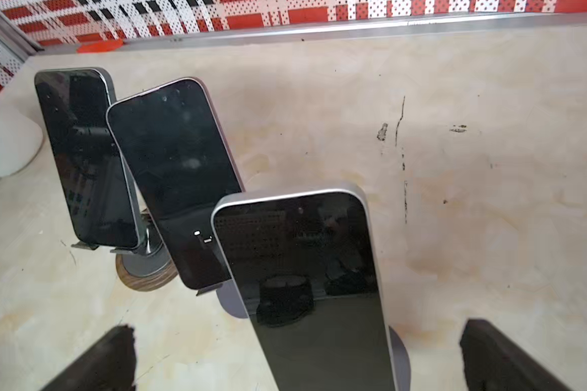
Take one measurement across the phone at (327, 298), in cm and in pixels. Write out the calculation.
True size ~ 6.9 cm
Edges: (247, 312), (379, 289)
Apparent size = sqrt((379 - 247)**2 + (312 - 289)**2) = 134 px
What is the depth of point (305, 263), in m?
0.158
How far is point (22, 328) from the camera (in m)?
0.368
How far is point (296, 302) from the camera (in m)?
0.170
